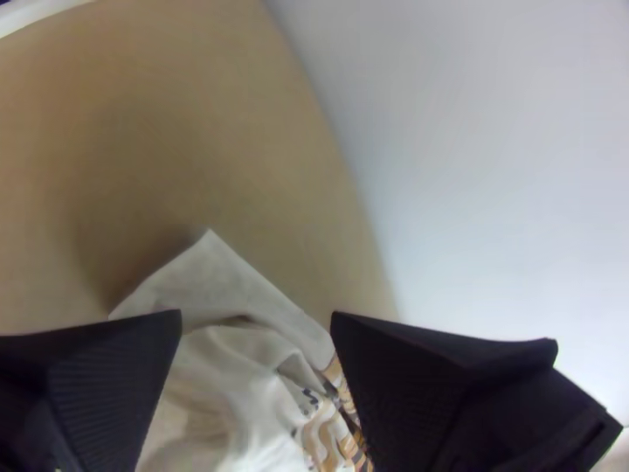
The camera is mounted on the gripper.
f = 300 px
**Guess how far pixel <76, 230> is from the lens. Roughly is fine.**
13 cm

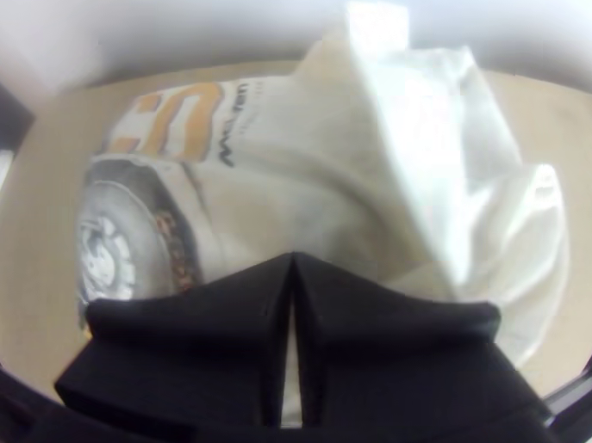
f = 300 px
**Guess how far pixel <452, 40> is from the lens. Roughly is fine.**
28 cm

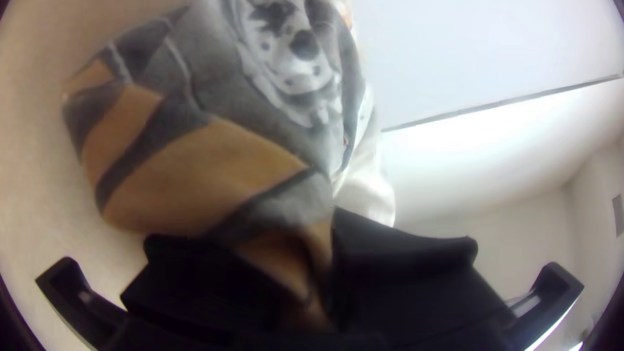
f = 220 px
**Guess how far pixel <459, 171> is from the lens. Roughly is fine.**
75 cm

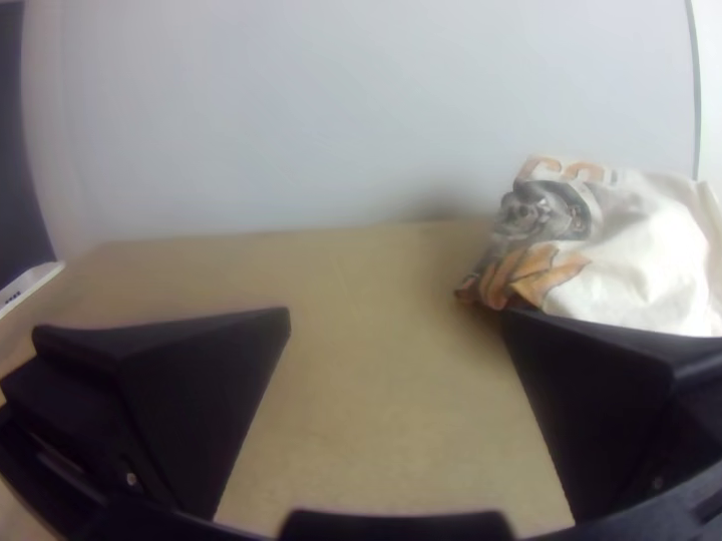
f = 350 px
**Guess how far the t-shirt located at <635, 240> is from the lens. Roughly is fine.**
19 cm

